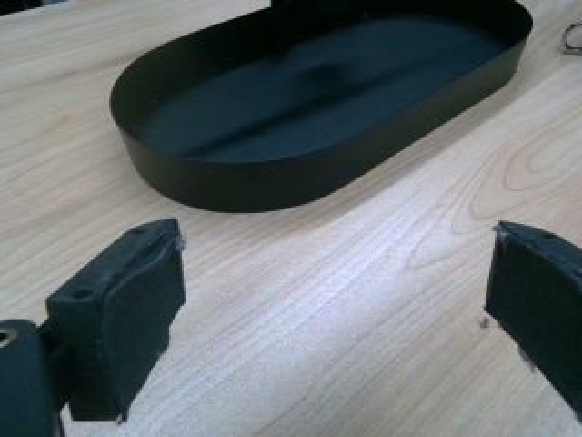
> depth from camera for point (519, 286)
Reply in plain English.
Measured from the camera, point (519, 286) is 8.3 cm away.
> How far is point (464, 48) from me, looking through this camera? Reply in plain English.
Seen from the camera, point (464, 48) lies at a depth of 29.9 cm.
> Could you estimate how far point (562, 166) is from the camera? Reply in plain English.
In this image, the depth of point (562, 166) is roughly 20.4 cm.
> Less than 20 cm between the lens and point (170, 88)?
Nope
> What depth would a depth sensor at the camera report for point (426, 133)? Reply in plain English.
In this image, the depth of point (426, 133) is roughly 22.6 cm.
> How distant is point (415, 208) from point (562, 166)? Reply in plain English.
The direct distance between point (562, 166) and point (415, 208) works out to 8.8 cm.
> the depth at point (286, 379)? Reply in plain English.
Relative to the camera, point (286, 379) sits at a depth of 13.6 cm.
